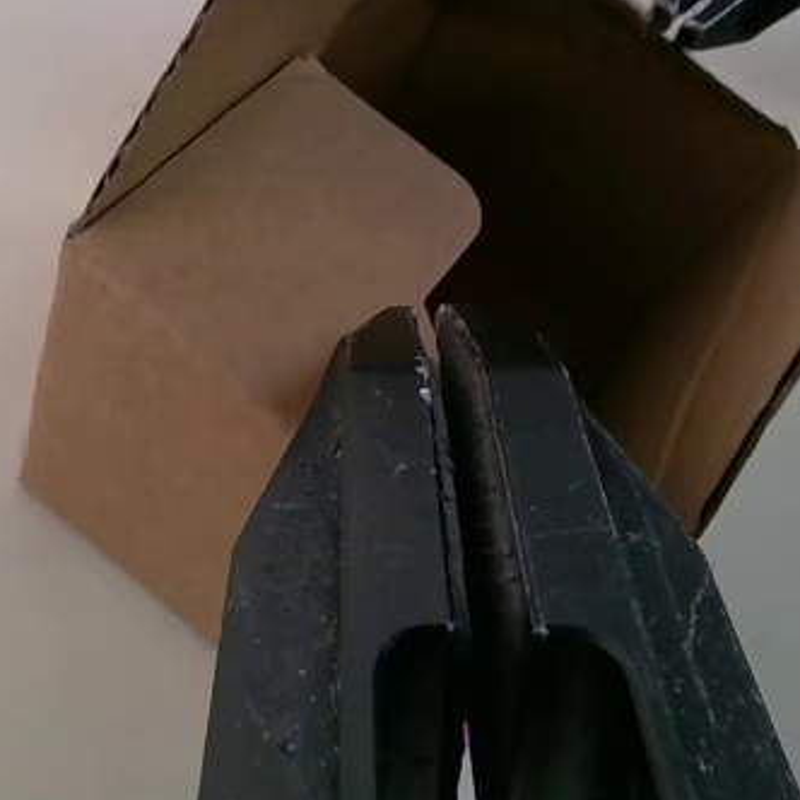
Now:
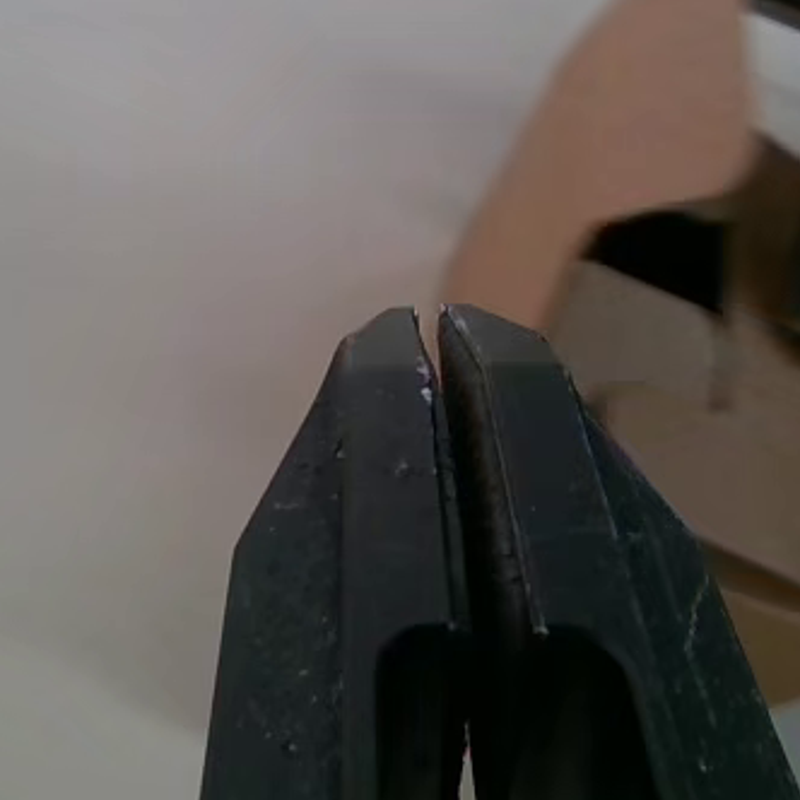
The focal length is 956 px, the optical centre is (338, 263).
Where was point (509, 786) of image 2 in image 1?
on the gripper
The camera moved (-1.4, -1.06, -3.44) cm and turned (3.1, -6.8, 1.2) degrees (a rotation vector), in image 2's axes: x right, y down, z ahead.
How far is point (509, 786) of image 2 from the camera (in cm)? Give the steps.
Same point in image 1: it moves with the camera, so can't triangulate
Depth by eye: about 6.2 cm
